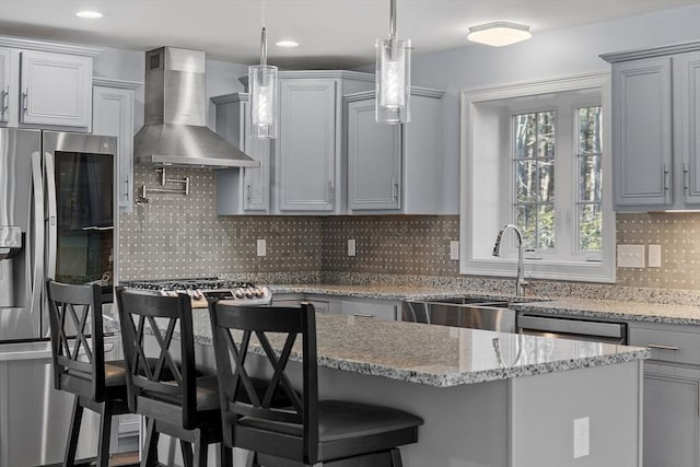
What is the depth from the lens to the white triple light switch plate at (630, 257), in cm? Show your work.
Opposite edges: (616, 256), (645, 256)
True size across the line of sight ≈ 15.5 cm
Size in pixels = 645 - 616 = 29 px
Focal length ≈ 930 px
Depth = focal length * true size / size in pixels = 930 * 15.5 / 29 = 497.1 cm
